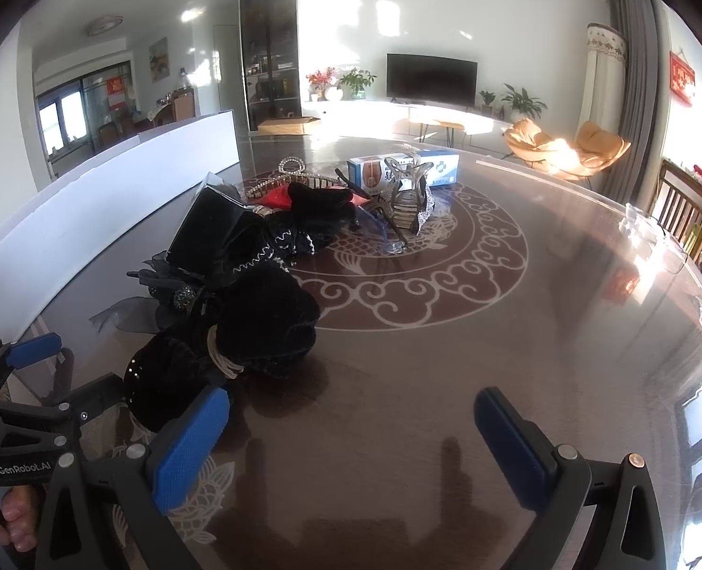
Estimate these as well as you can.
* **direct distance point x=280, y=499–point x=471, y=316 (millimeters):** 143
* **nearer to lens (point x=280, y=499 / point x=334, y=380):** point x=280, y=499
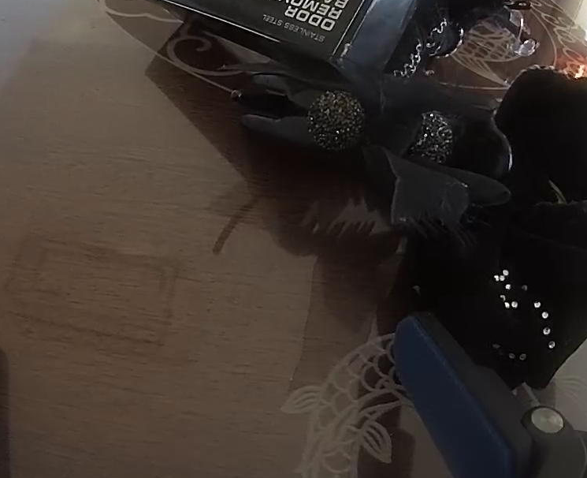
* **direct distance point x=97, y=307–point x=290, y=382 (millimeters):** 53
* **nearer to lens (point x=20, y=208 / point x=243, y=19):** point x=20, y=208
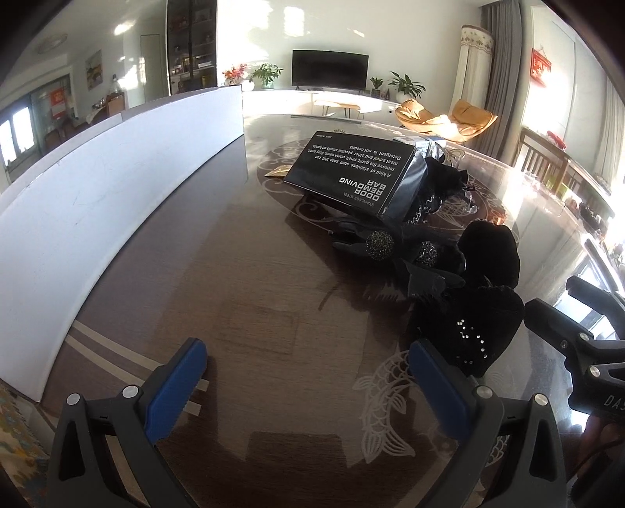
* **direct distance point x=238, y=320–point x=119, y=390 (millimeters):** 86
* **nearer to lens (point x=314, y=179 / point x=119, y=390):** point x=119, y=390
